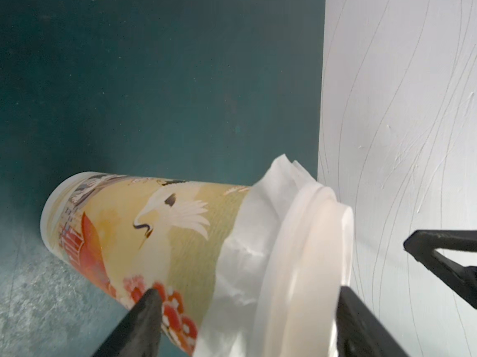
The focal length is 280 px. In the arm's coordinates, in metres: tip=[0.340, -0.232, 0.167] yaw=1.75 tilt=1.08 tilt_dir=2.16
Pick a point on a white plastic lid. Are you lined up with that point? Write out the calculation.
White plastic lid: at (309, 252)
Spot straight below the gripper: (247, 308)
Gap right in the image: about 0.007 m
Gap up in the image: about 0.020 m
Image right, in the arm's axes = (cos(yaw), sin(yaw)) = (cos(1.75), sin(1.75)) = (-0.178, 0.984)
Image up, in the arm's axes = (-sin(yaw), cos(yaw)) = (-0.984, -0.178)
Move = gap right * image right + gap up * image up = 0.007 * (-0.178, 0.984) + 0.020 * (-0.984, -0.178) = (-0.021, 0.003) m
Target = tip + move = (0.340, -0.232) + (-0.021, 0.003) = (0.319, -0.229) m
Length of the move = sqrt((-0.021)^2 + 0.003^2) = 0.021 m
Lined up (within 0.02 m)? 0.021 >= 0.02, so no
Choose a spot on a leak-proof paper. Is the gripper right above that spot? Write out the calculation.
Leak-proof paper: at (240, 252)
Spot straight below the gripper: (247, 308)
Gap right in the image: about -0.003 m
Gap up in the image: about 0.020 m
Image right, in the arm's axes = (cos(yaw), sin(yaw)) = (cos(1.75), sin(1.75)) = (-0.178, 0.984)
Image up, in the arm's axes = (-sin(yaw), cos(yaw)) = (-0.984, -0.178)
Move = gap right * image right + gap up * image up = -0.003 * (-0.178, 0.984) + 0.020 * (-0.984, -0.178) = (-0.019, -0.007) m
Target = tip + move = (0.340, -0.232) + (-0.019, -0.007) = (0.321, -0.239) m
Length of the move = sqrt((-0.019)^2 + (-0.007)^2) = 0.02025 m
Lined up (within 0.02 m)? 0.02025 >= 0.02, so no
